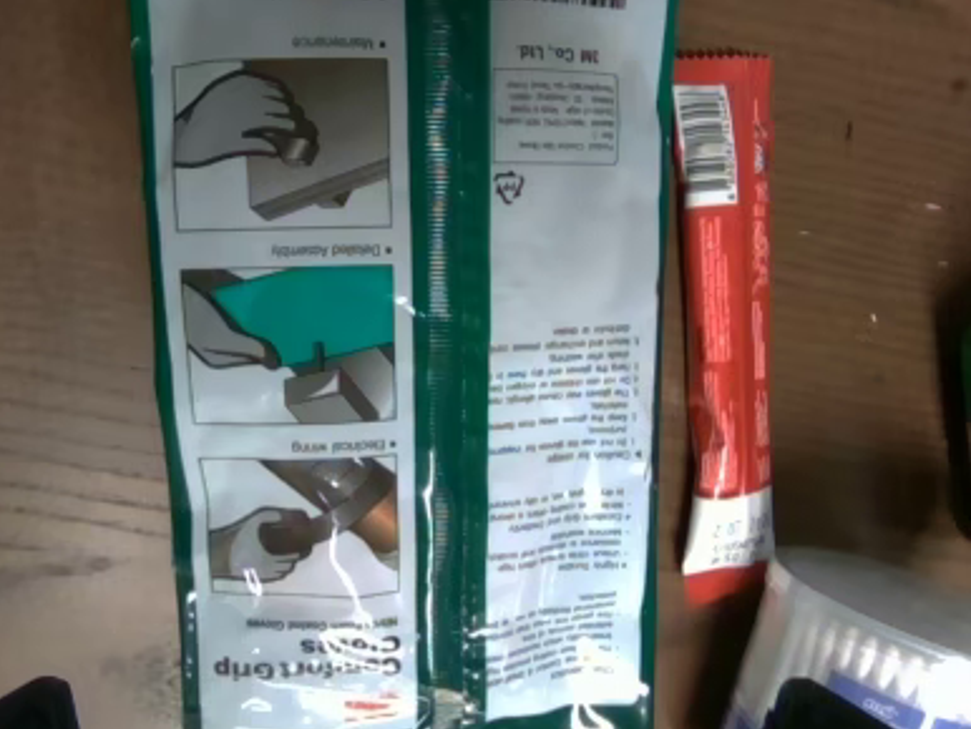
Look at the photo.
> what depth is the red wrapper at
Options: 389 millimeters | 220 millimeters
220 millimeters
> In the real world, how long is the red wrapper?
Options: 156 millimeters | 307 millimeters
156 millimeters
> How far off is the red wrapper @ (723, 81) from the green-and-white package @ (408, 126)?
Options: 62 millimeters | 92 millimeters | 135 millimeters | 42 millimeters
92 millimeters
